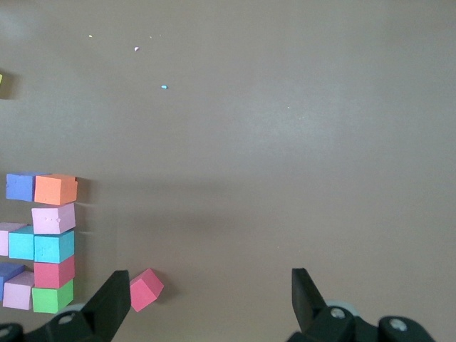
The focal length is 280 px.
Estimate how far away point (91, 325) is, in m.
0.110
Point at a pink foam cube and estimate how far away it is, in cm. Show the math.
Location: (51, 219)
Opposite edges: (52, 205), (55, 234)
Size in pixels = sqrt((55 - 52)**2 + (234 - 205)**2) = 29 px
Physical size ~ 6.5 cm
Depth = focal length * physical size / size in pixels = 280 * 6.5 / 29 = 62.8 cm
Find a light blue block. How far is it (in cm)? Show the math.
Location: (54, 249)
Opposite edges: (54, 234), (54, 262)
Size in pixels = 262 - 234 = 28 px
Physical size ~ 6.4 cm
Depth = focal length * physical size / size in pixels = 280 * 6.4 / 28 = 64.0 cm
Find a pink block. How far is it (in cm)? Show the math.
Location: (146, 286)
Opposite edges: (134, 278), (152, 301)
Size in pixels = sqrt((152 - 134)**2 + (301 - 278)**2) = 29 px
Physical size ~ 6.6 cm
Depth = focal length * physical size / size in pixels = 280 * 6.6 / 29 = 63.7 cm
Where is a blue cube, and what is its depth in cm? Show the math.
Location: (21, 240)
Opposite edges: (21, 228), (21, 258)
Size in pixels = 258 - 228 = 30 px
Physical size ~ 6.8 cm
Depth = focal length * physical size / size in pixels = 280 * 6.8 / 30 = 63.5 cm
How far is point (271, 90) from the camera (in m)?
0.619
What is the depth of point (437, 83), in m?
0.597
